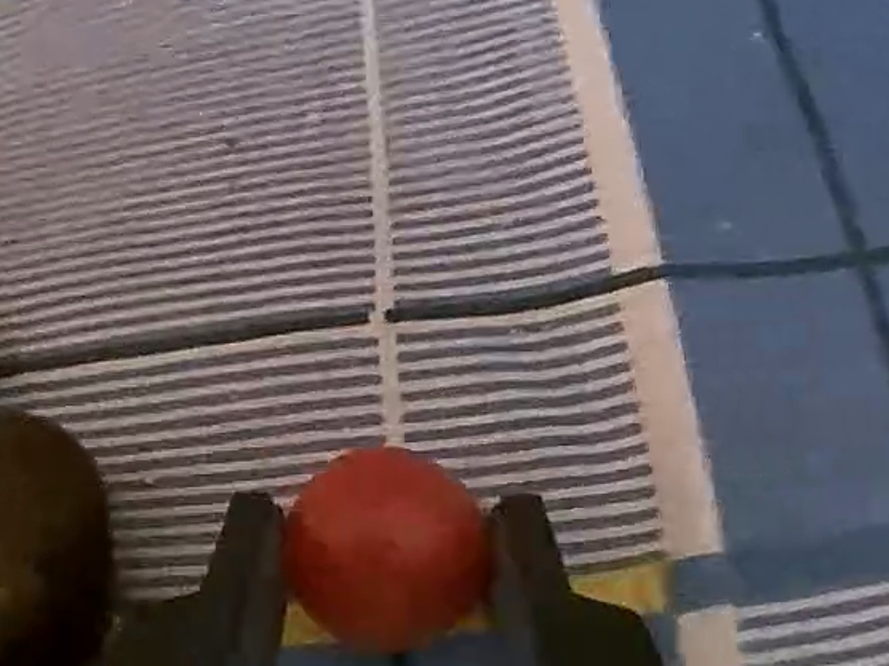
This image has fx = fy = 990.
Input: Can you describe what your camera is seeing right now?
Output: I see a cloth with striped sections, a pale band and a blue area, crossed by dark lines. At the bottom of the view, a rounded red object sits between two dark gripper fingers. A dark brownish rounded shape is partly visible at the lower left edge.
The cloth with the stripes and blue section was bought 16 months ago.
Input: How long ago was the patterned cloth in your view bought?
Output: 16 months ago
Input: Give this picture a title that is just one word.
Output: Grasp
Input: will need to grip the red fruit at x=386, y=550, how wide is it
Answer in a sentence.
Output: The true width of the red fruit at x=386, y=550 is 2.5 centimetres.
